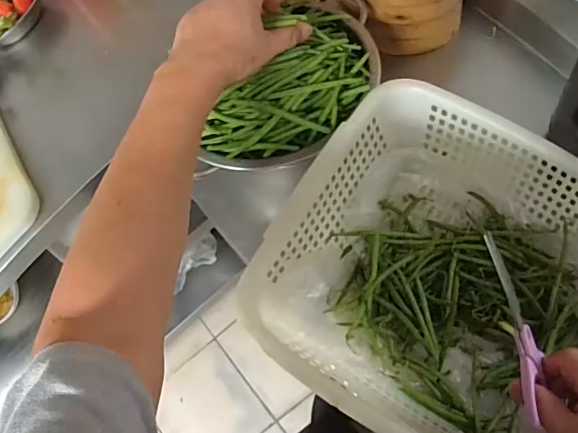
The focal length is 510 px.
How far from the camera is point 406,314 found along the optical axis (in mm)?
487

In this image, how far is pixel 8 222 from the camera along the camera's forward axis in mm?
635

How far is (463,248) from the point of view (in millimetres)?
500

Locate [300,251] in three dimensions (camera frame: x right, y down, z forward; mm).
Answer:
(10, 33, 474)

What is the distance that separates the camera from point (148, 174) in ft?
1.133

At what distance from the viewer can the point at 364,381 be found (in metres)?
0.454

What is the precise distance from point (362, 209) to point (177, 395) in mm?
1108

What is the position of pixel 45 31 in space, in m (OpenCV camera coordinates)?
(-0.482, -0.399, 0.897)

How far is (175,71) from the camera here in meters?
0.400

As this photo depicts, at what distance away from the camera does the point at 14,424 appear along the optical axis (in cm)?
21.7

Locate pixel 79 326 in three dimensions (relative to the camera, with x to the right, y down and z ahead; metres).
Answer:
(-0.126, 0.062, 0.281)

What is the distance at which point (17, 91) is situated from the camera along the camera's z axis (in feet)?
2.900

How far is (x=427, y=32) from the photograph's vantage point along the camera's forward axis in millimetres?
597
